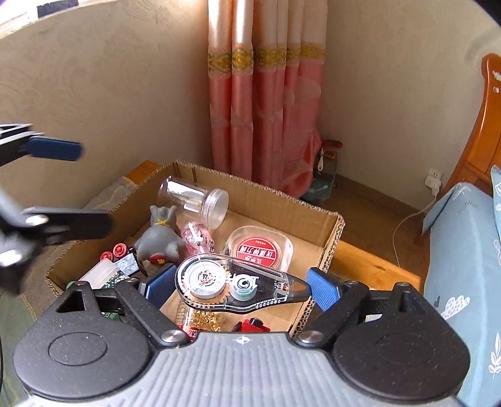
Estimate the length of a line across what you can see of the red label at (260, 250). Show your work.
Real size ~ 4.4 cm
Edges: (238, 245), (278, 255)
Size in pixels = sqrt((278 - 238)**2 + (255 - 245)**2) = 41 px
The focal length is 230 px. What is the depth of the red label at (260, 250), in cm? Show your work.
Distance from the camera = focal length * real size / size in pixels = 230 * 4.4 / 41 = 24.7 cm
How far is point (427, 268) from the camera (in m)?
0.711
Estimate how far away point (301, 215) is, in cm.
28.0
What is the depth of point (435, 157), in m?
0.824
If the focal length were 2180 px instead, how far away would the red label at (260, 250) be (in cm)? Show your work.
Distance from the camera = focal length * real size / size in pixels = 2180 * 4.4 / 41 = 234.0 cm
